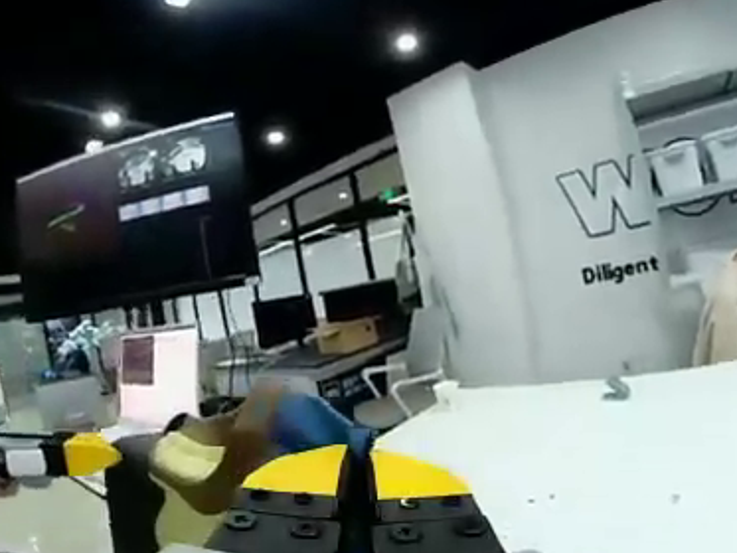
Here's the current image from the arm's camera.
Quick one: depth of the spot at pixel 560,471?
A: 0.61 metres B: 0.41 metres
A
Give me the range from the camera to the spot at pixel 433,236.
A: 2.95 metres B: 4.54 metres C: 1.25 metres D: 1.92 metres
A
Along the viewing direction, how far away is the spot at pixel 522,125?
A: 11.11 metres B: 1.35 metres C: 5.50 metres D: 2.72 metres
D
